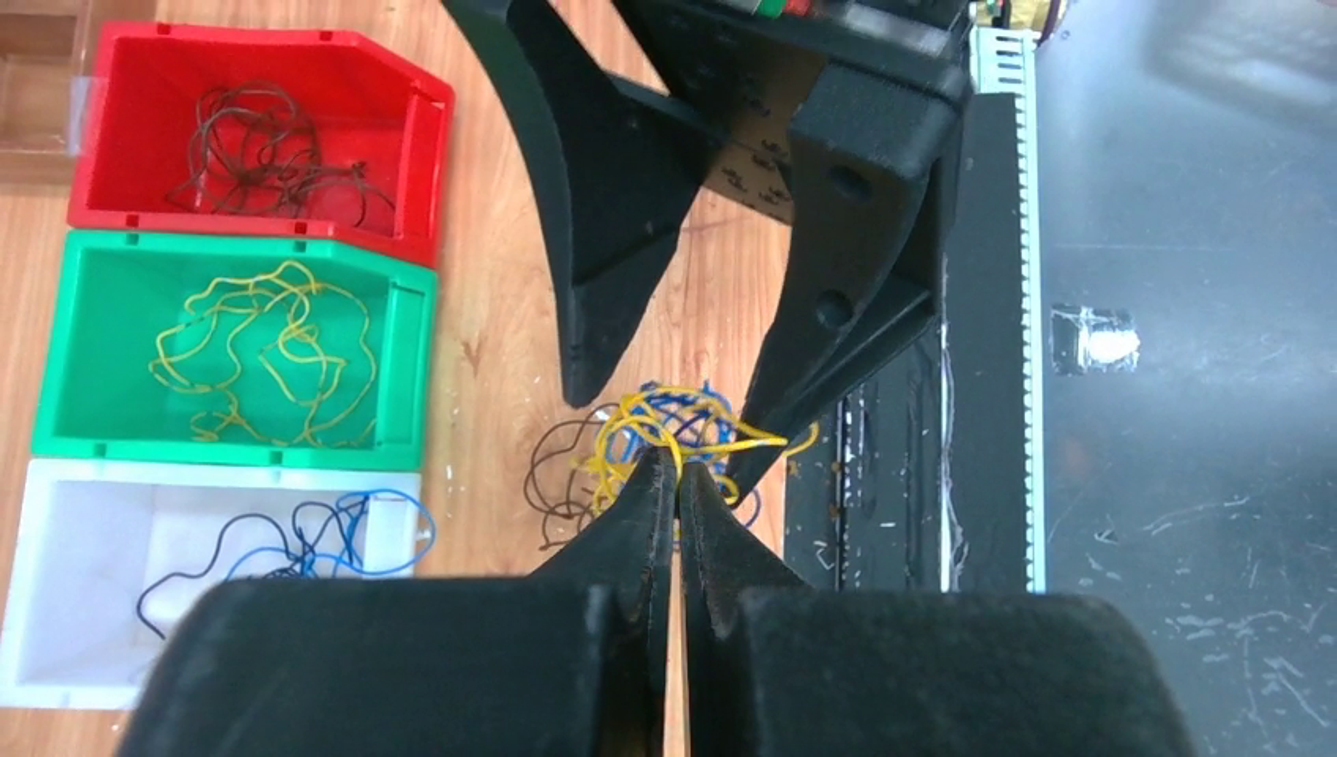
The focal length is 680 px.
**Question:** What would you say the width of the green plastic bin @ (114,417) is?
1. 8 inches
2. 2 inches
3. 5 inches
4. 3 inches
**Answer:** 3.

**Question:** Between the green plastic bin @ (114,417) and the red plastic bin @ (377,103), how far is it?
1. 7 inches
2. 5 inches
3. 3 inches
4. 9 inches
**Answer:** 4.

**Question:** Give me the depth of the green plastic bin @ (114,417).
1. 15 inches
2. 8 inches
**Answer:** 1.

